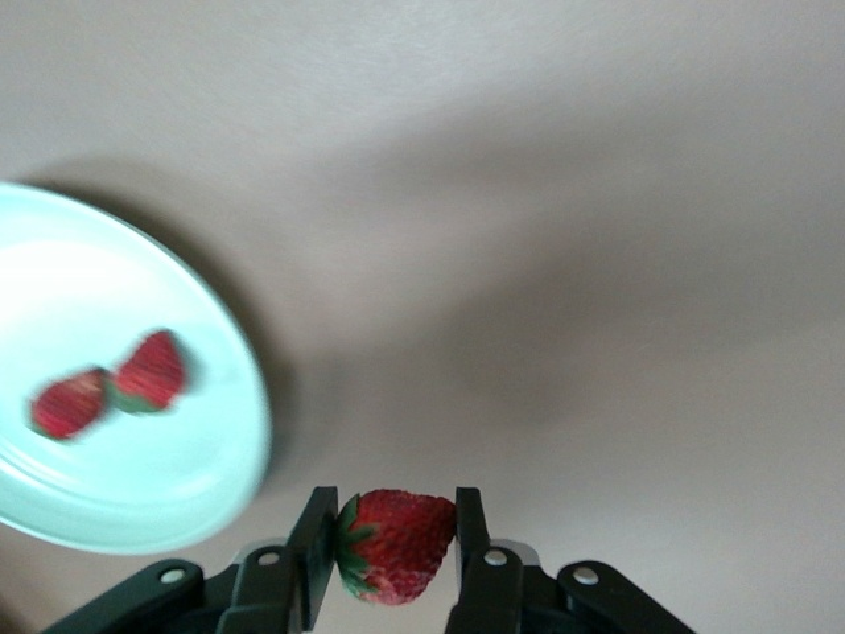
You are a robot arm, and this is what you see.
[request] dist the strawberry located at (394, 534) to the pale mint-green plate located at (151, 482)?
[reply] 201 millimetres
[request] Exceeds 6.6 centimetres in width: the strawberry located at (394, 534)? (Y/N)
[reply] N
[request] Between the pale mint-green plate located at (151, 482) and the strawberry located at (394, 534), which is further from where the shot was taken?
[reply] the pale mint-green plate
